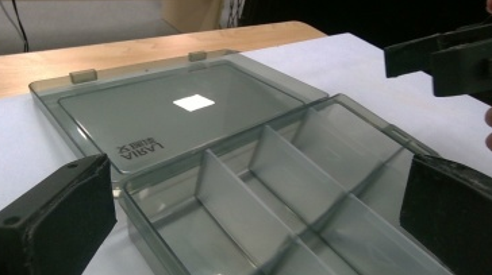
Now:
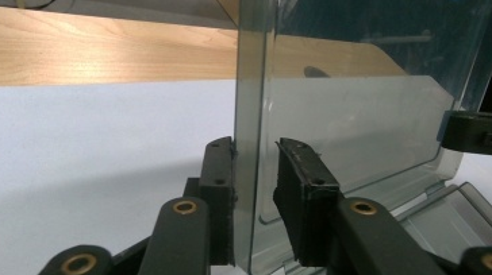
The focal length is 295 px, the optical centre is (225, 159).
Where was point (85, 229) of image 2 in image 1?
[7, 189]
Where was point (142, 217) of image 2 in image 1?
hidden
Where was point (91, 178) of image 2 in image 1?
[11, 157]
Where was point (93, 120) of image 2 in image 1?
[13, 119]
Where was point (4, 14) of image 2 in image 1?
out of view
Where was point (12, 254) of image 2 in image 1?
out of view
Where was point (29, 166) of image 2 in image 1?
out of view
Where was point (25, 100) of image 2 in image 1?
out of view
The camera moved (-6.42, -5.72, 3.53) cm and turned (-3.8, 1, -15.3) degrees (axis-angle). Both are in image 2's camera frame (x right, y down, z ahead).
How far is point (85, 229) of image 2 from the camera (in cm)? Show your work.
In image 1: (7, 189)
Lens distortion: small
Corrected for the turn = (7, 189) rotated by (3.8, -1, 15.3) degrees = (1, 110)
Parallax in y = 110 - 229 = -119 px
Pixels from centre = 110 - 159 = -49 px
Depth = (focal length * move down - pixels from centre * move ahead) / parallax = (295 * (-5.72) - (-49) * 3.53) / (-119) = (-1687.4 - (-172.97)) / (-119) = -1514.43 / (-119) = 12.7 cm
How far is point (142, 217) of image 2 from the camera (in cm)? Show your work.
In image 1: hidden, so can't triangulate
Depth: about 13.9 cm
